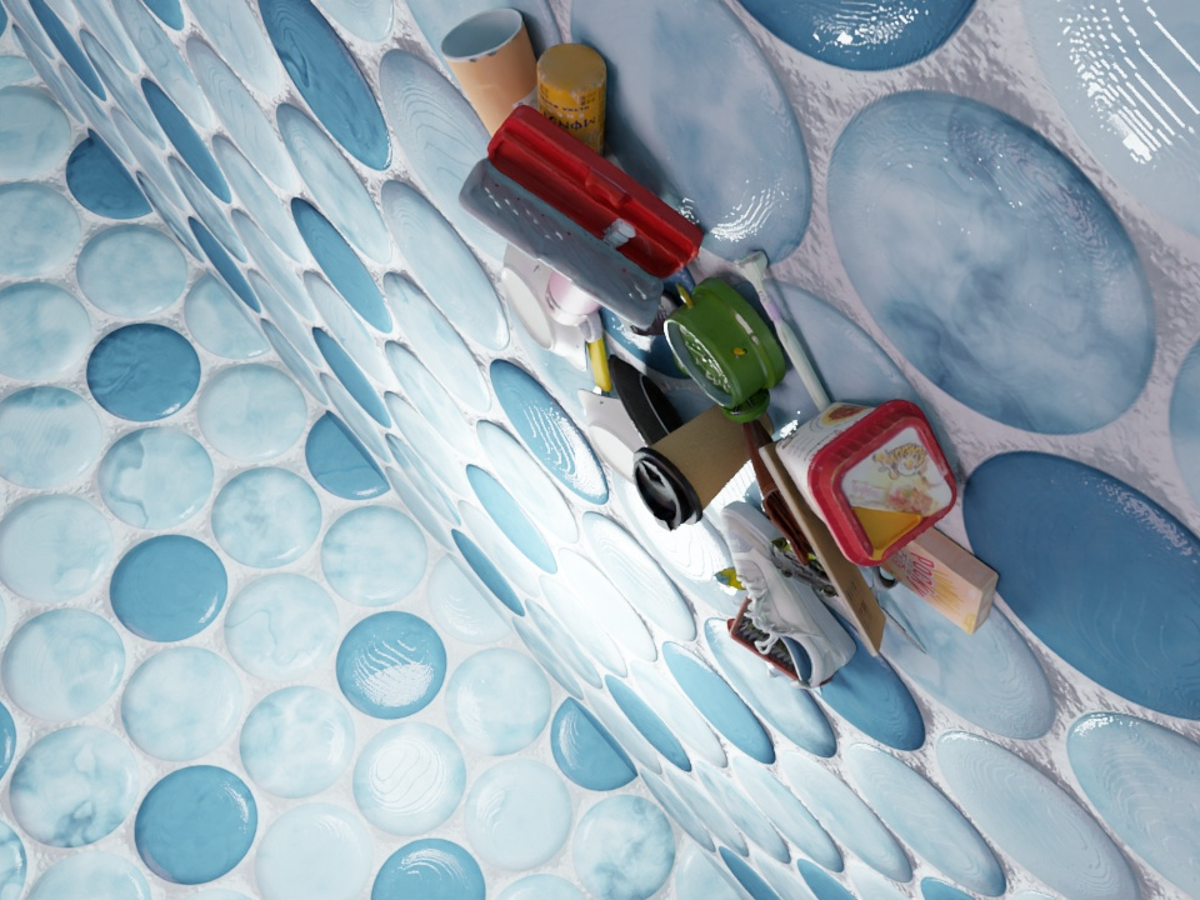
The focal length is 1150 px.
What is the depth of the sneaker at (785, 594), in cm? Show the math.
Opposite edges: (721, 512), (832, 677)
Physical size parallel to the image plane ≈ 23.1 cm
Size in pixels = sqrt((832 - 721)^2 + (677 - 512)^2) = 199 px
Depth = focal length * physical size / size in pixels = 1150 * 23.1 / 199 = 133.5 cm
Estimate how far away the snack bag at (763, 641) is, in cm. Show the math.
Opposite edges: (718, 580), (813, 686)
Physical size parallel to the image plane ≈ 18.5 cm
Size in pixels = sqrt((813 - 718)^2 + (686 - 580)^2) = 142 px
Depth = focal length * physical size / size in pixels = 1150 * 18.5 / 142 = 149.8 cm
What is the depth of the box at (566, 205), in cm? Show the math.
Opposite edges: (492, 135), (683, 270)
Physical size parallel to the image plane ≈ 20.3 cm
Size in pixels = sqrt((683 - 492)^2 + (270 - 135)^2) = 234 px
Depth = focal length * physical size / size in pixels = 1150 * 20.3 / 234 = 99.8 cm
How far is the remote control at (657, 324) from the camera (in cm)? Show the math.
Opposite edges: (635, 334), (681, 296)
Physical size parallel to the image plane ≈ 6.0 cm
Size in pixels = sqrt((681 - 635)^2 + (334 - 296)^2) = 60 px
Depth = focal length * physical size / size in pixels = 1150 * 6.0 / 60 = 115.0 cm
